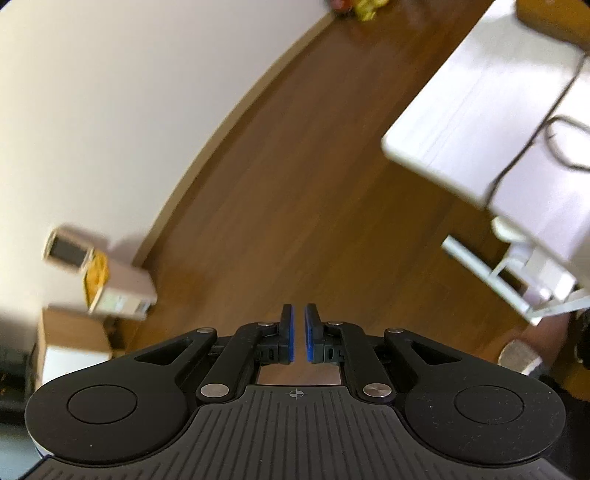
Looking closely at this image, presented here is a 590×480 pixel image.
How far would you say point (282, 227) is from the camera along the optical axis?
3.906 ft

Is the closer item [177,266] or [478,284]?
[478,284]

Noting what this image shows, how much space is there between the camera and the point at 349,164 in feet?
3.70

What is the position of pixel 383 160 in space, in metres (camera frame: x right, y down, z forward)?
(0.353, -0.334, 1.063)

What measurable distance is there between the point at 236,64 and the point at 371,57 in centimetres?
76.8

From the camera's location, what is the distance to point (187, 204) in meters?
1.56

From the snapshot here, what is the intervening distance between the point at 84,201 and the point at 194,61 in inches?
36.86

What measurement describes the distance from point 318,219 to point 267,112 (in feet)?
2.61

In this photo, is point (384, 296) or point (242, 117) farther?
point (242, 117)

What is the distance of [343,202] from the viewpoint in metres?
1.09

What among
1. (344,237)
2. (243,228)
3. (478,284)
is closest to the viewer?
(478,284)

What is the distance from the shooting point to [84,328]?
1.30 m

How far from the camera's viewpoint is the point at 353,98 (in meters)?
1.22

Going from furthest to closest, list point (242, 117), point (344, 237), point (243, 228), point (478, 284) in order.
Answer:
point (242, 117)
point (243, 228)
point (344, 237)
point (478, 284)

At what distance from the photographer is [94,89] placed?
0.88m

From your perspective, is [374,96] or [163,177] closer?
[374,96]

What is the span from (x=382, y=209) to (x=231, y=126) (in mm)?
1088

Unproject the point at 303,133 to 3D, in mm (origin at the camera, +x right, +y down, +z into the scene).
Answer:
(30, -534, 1296)

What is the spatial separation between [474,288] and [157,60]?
1681 mm

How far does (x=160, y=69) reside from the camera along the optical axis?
106.1 cm

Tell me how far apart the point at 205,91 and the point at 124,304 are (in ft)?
4.14

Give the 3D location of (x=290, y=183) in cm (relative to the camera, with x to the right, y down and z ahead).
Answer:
(-3.5, -26.6, 124.4)

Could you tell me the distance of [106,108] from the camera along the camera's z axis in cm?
97.7
